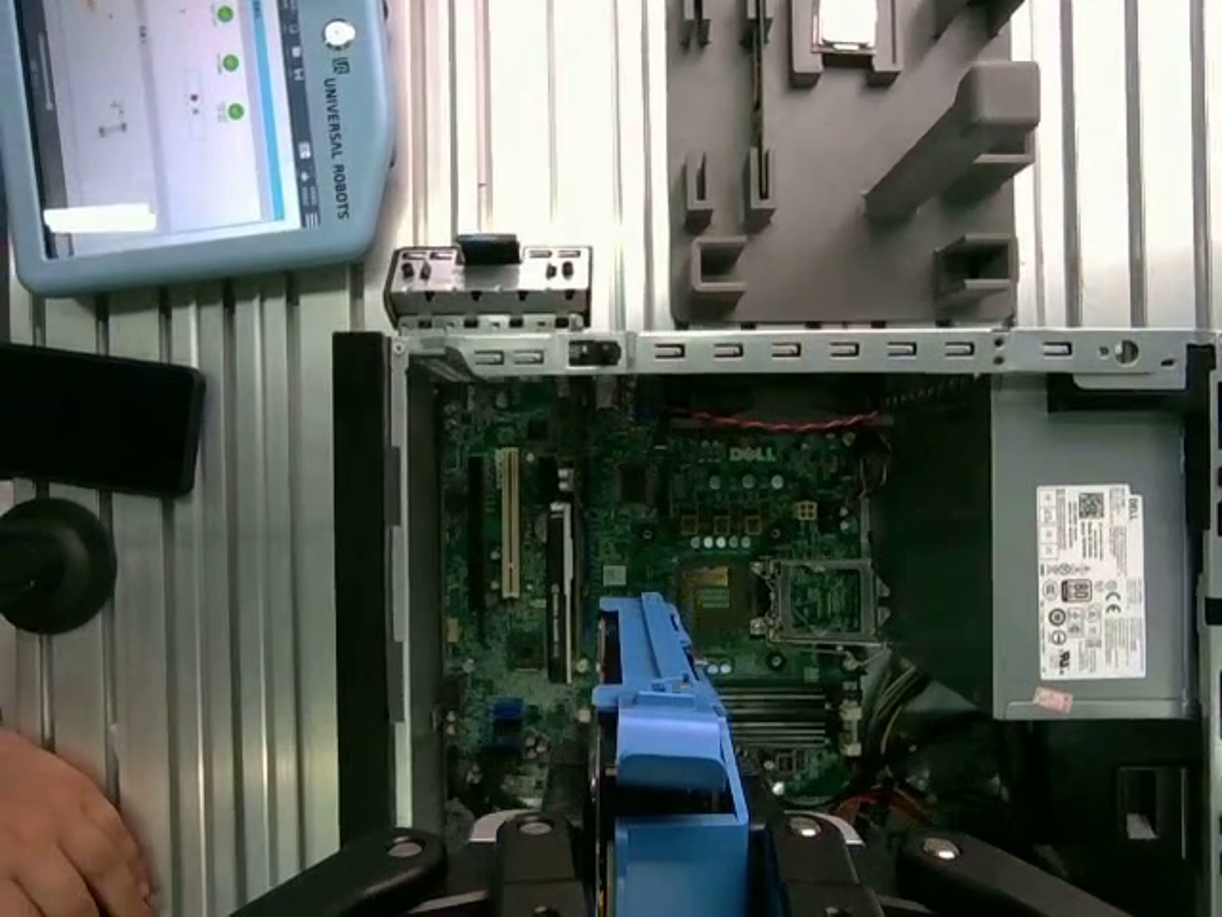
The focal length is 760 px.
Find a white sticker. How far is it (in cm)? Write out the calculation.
Position in the image: (1093, 549)
Edge pixels: (1090, 485), (1093, 678)
Apparent size = √((1093 - 1090)² + (678 - 485)²) = 193 px
Physical size ≈ 7.7 cm
Distance from the camera = focal length · physical size / apparent size = 760 · 7.7 / 193 = 30.3 cm
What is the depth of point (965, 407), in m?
0.32
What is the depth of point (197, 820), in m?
0.46
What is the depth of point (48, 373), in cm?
44.9
